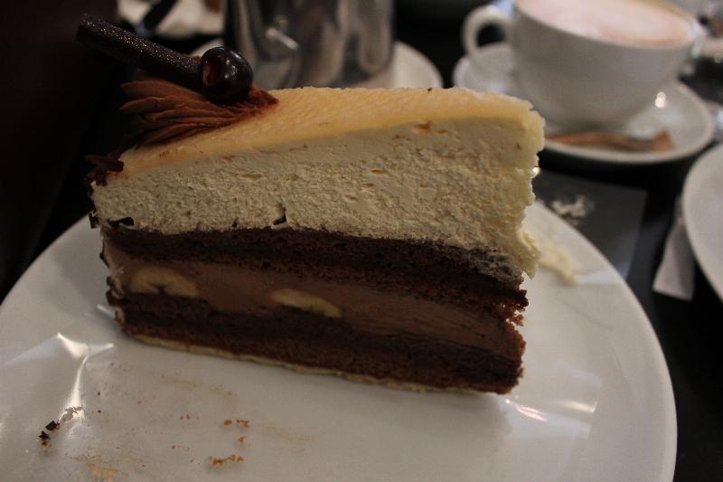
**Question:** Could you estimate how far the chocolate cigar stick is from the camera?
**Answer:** about 0.263 m

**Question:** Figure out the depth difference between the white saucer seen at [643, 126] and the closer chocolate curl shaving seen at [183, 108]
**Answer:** about 0.157 m

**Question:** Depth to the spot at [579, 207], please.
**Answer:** about 0.364 m

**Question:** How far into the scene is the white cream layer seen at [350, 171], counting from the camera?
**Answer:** about 0.256 m

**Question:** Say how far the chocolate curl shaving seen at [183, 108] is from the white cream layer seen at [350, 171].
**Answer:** about 0.053 m

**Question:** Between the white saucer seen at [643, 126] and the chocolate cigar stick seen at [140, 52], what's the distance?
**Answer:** about 0.253 m

